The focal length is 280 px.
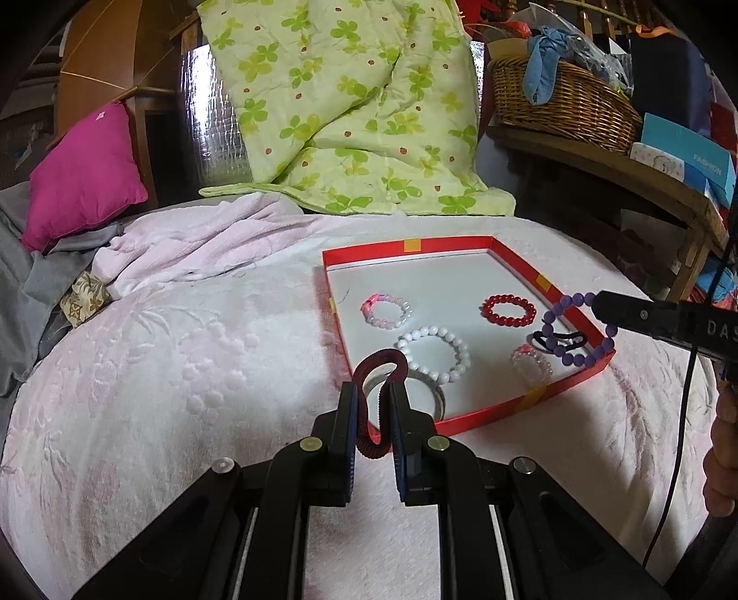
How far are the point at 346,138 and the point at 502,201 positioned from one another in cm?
45.2

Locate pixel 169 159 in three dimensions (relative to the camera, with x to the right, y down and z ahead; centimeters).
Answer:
(-65.2, -51.7, 64.9)

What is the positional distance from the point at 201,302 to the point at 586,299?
41.0cm

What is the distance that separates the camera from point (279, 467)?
0.224 feet

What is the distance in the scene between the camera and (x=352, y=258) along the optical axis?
37.5 centimetres

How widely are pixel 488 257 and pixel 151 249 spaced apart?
0.574m

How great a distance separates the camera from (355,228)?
51.7 centimetres

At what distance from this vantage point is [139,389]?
0.688ft

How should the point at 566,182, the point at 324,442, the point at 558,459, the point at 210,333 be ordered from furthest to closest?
the point at 566,182 → the point at 210,333 → the point at 558,459 → the point at 324,442

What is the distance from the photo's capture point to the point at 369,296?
32.2cm

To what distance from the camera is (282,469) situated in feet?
0.222

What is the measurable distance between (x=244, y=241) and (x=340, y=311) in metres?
0.256

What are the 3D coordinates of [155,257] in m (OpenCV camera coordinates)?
(-0.378, -0.104, 0.389)

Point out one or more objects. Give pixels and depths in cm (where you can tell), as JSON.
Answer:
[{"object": "magenta cushion", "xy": [83, 178]}, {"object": "red bead bracelet", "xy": [508, 312]}, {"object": "pale pink bracelet", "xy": [531, 365]}, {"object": "pink bead bracelet", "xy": [386, 310]}, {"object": "red-rimmed tray", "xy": [466, 243], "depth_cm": 40.0}, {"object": "white bead bracelet", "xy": [434, 347]}]

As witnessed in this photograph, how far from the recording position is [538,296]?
1.065ft

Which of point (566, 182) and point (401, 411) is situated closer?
point (401, 411)

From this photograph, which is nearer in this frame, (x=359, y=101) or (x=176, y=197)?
(x=359, y=101)

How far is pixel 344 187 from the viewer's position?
65.6cm
